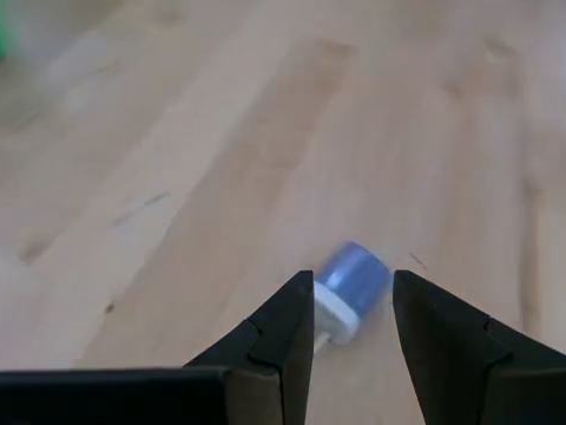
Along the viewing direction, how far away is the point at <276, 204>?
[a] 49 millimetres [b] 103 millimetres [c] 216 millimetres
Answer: [c] 216 millimetres
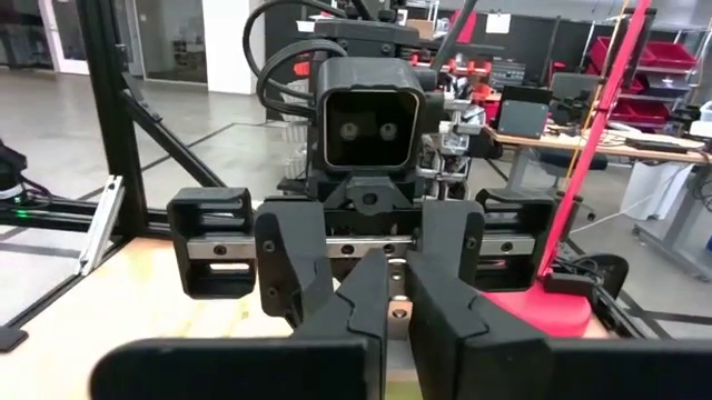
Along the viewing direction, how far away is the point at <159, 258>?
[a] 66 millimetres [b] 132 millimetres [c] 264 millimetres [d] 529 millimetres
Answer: [d] 529 millimetres
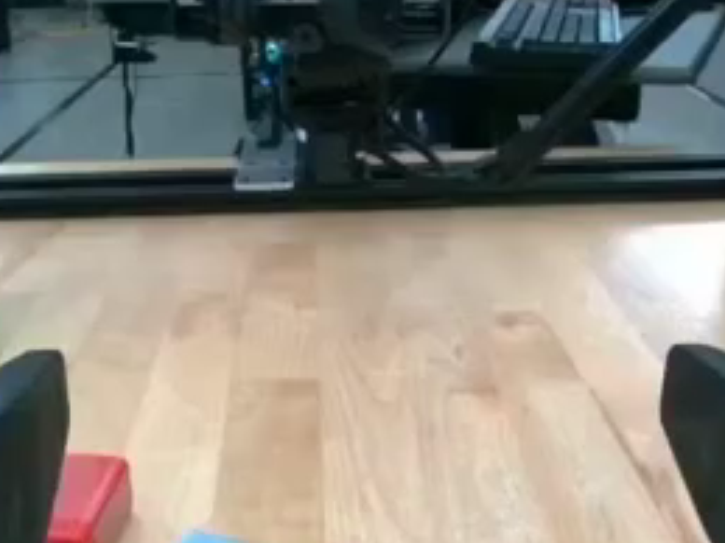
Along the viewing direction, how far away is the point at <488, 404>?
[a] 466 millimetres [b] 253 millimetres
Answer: [a] 466 millimetres
